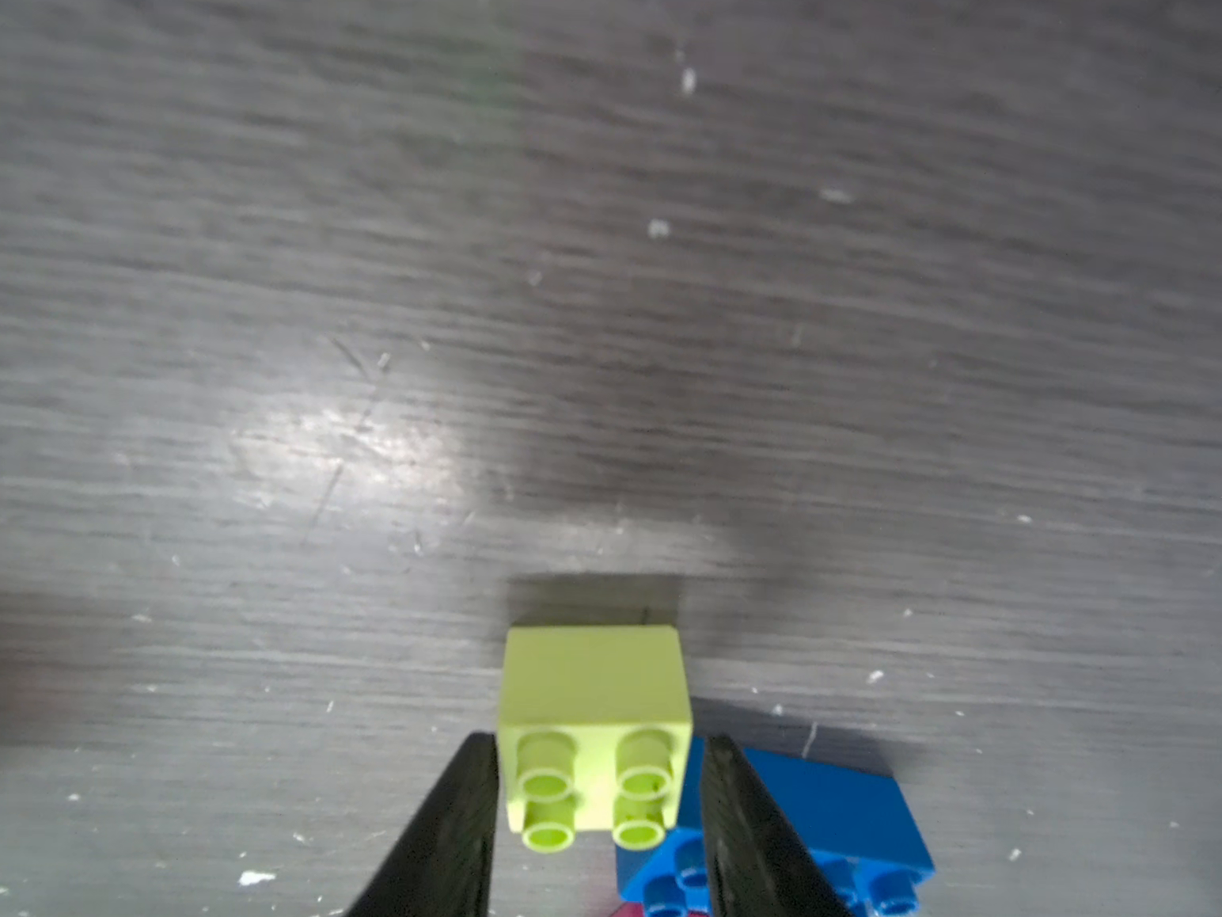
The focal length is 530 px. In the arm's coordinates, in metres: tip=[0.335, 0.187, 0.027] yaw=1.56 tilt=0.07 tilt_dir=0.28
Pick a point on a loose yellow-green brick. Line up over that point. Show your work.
Loose yellow-green brick: at (590, 675)
Going straight down, the gripper lands at: (616, 759)
Gap right in the picture ≈ -0.004 m
Gap up in the picture ≈ 0.015 m
Picture right, in the arm's axes = (cos(yaw), sin(yaw)) = (cos(1.56), sin(1.56)) = (0.011, 1.000)
Picture up, in the arm's axes = (-sin(yaw), cos(yaw)) = (-1.000, 0.011)
Move = gap right × picture right + gap up × picture up = -0.004 × (0.011, 1.000) + 0.015 × (-1.000, 0.011) = (-0.015, -0.004) m
Goal = tip + move = (0.335, 0.187) + (-0.015, -0.004) = (0.320, 0.183) m
Length of the move = √((-0.015)² + (-0.004)²) = 0.016 m
Lined up already (within 0.02 m)? 0.016 < 0.02, so yes
